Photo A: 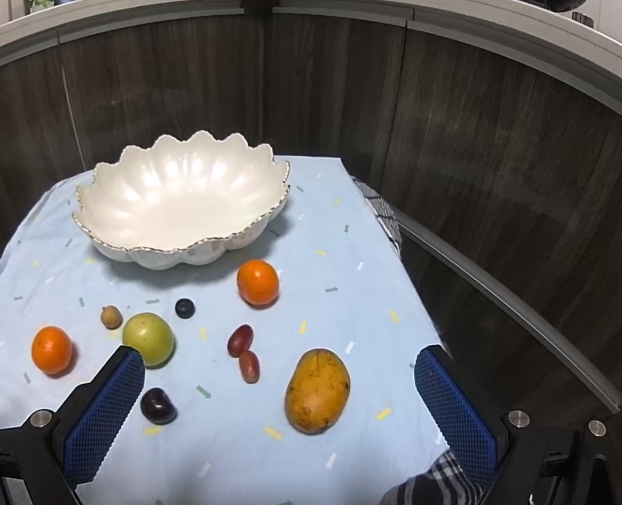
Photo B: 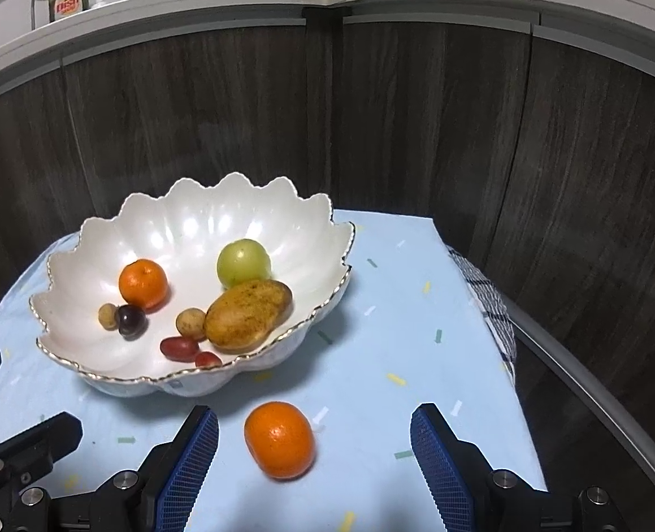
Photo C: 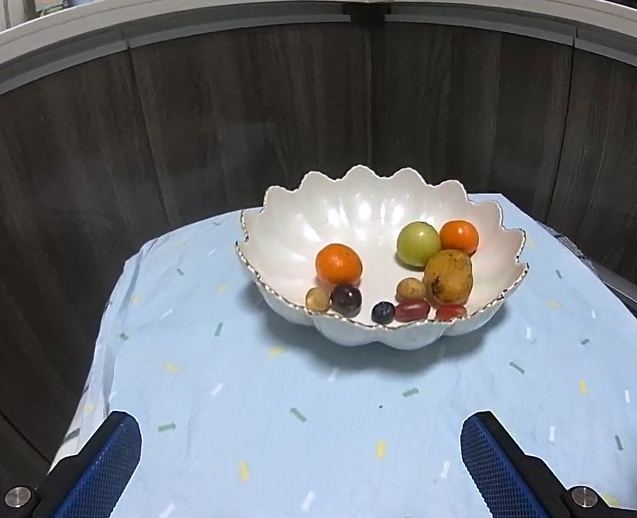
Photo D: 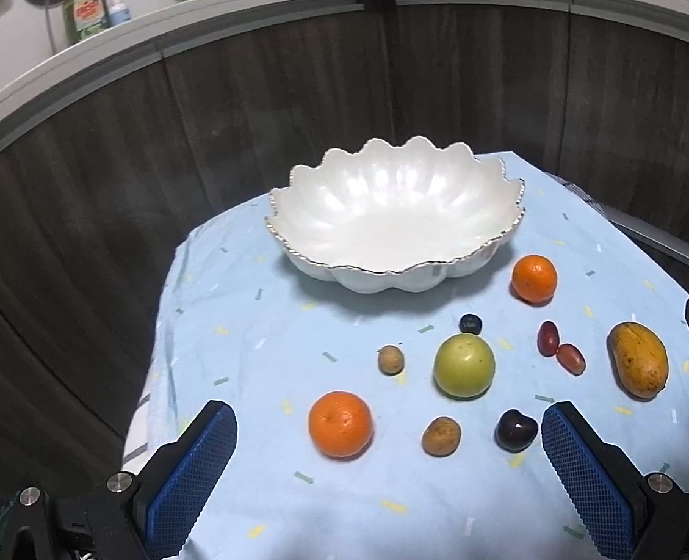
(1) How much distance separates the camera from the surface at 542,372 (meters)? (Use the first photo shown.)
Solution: 0.42 m
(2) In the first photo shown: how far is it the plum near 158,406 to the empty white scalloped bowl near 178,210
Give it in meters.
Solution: 0.29 m
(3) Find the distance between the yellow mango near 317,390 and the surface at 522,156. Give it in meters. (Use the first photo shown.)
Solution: 0.37 m
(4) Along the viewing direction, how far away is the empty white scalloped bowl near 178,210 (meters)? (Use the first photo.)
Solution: 0.43 m
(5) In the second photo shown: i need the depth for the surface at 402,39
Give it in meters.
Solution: 0.40 m
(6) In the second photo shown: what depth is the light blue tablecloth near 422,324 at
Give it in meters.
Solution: 0.28 m
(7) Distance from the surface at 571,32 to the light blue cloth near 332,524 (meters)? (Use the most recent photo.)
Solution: 0.65 m
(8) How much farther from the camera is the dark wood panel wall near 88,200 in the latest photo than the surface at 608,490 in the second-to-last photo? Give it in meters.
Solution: 0.26 m
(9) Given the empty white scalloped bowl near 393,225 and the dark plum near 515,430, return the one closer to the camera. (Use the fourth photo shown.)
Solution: the dark plum
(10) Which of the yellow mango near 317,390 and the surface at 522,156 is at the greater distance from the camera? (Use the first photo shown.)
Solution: the surface at 522,156
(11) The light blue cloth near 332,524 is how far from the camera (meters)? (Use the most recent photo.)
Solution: 0.21 m
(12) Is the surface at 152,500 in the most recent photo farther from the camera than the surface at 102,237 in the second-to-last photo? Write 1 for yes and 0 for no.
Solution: 0
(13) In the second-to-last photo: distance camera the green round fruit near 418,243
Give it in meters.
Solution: 0.39 m
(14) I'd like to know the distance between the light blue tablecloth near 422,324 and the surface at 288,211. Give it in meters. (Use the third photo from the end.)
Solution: 0.17 m
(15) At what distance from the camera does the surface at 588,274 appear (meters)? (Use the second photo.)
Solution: 0.28 m
